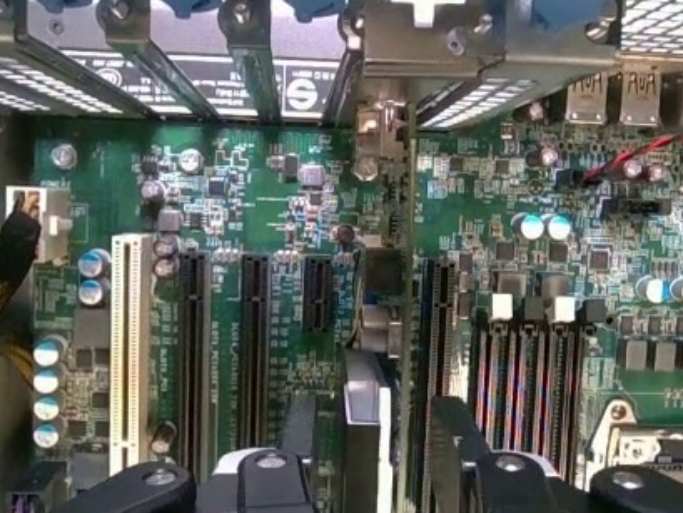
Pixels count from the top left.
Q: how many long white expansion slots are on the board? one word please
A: one
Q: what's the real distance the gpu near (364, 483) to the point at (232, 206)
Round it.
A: That's roughly 10 centimetres.
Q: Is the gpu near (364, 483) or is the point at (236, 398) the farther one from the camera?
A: The point at (236, 398) sits farther back.
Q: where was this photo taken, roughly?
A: it's inside an open computer case, looking at a green motherboard.
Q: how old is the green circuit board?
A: can't tell from the photo
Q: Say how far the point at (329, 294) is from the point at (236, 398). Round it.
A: Approximately 5 centimetres.
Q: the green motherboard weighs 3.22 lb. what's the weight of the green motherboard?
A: 3.22 lb
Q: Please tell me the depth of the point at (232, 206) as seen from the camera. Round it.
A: I'd say 22 centimetres.
